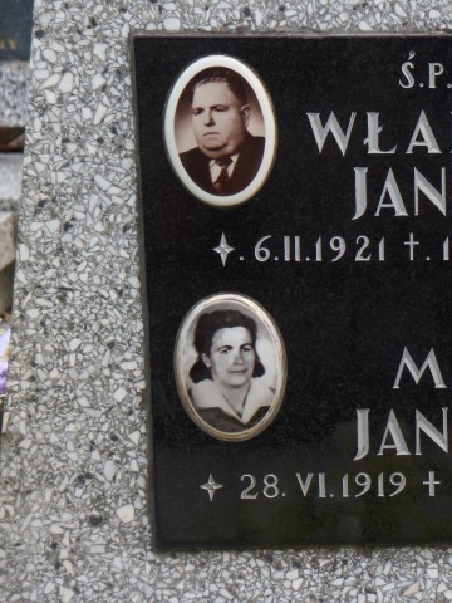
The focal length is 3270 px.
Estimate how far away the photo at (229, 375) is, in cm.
265.9
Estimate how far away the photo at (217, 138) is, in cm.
260.7
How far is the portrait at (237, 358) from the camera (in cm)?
265.9
